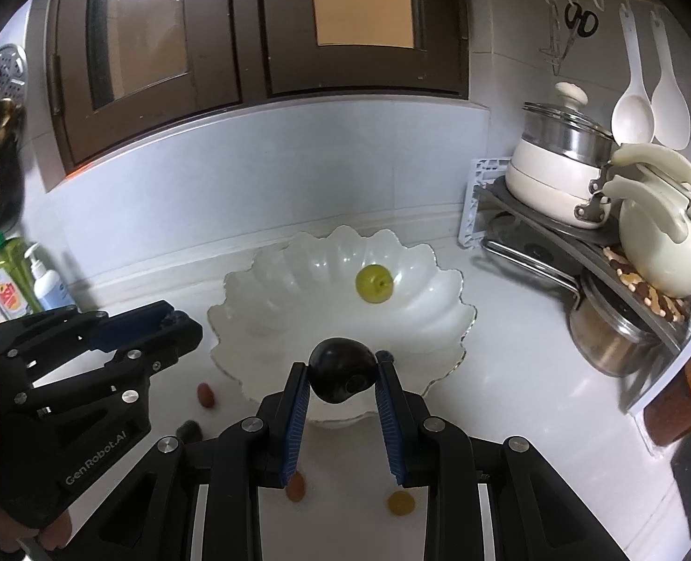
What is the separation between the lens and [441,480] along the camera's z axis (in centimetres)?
5.4

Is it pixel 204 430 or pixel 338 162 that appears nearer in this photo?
pixel 204 430

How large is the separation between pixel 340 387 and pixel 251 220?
37.2 centimetres

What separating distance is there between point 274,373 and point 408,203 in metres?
0.348

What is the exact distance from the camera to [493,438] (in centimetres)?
22.5

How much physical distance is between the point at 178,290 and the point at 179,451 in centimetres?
44.2

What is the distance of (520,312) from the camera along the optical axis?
35.8 cm

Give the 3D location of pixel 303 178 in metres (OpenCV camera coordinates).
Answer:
(-0.062, -0.151, 0.405)

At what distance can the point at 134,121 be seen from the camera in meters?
0.320

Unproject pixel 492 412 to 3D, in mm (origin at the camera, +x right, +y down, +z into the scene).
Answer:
(153, 136, 248)

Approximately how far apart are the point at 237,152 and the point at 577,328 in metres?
0.529

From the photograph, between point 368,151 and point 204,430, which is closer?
point 204,430

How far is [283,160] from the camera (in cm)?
38.0

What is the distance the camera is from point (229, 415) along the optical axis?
261 mm

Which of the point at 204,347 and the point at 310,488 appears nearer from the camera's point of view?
the point at 310,488

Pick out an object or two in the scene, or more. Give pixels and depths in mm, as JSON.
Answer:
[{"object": "small red oval fruit", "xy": [206, 393], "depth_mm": 267}]

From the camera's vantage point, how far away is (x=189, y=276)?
43.1cm

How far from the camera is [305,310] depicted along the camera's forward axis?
36.9 centimetres
